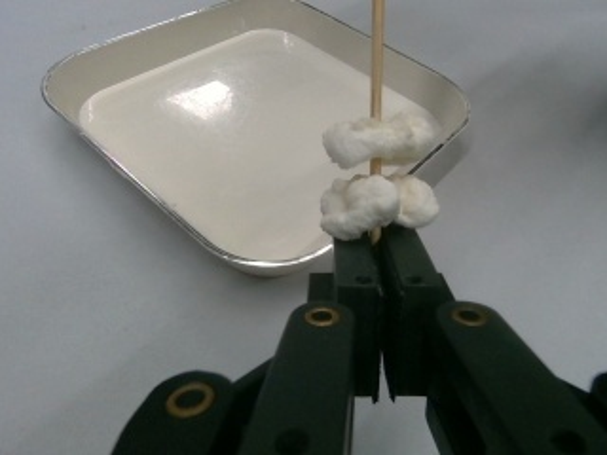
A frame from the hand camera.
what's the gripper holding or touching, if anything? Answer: A thin wooden stick with puffy white pieces on it
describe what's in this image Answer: A dark gripper holds a thin wooden stick with puffy white pieces on it, next to a shallow off-white tray with a shiny metal rim on a pale surface.
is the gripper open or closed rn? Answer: Closed, or nearly so
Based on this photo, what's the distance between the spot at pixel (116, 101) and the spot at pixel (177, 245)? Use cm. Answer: Straight-line distance, the spot at pixel (116, 101) to the spot at pixel (177, 245): 9.0cm.
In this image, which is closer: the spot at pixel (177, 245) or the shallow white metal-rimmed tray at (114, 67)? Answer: The spot at pixel (177, 245) and the shallow white metal-rimmed tray at (114, 67) differ in depth, and the closer of them is the spot at pixel (177, 245).
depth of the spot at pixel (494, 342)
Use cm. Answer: The range from the camera to the spot at pixel (494, 342) is 6.2cm.
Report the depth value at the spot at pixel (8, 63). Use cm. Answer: Measured from the camera, the spot at pixel (8, 63) is 21.3cm away.
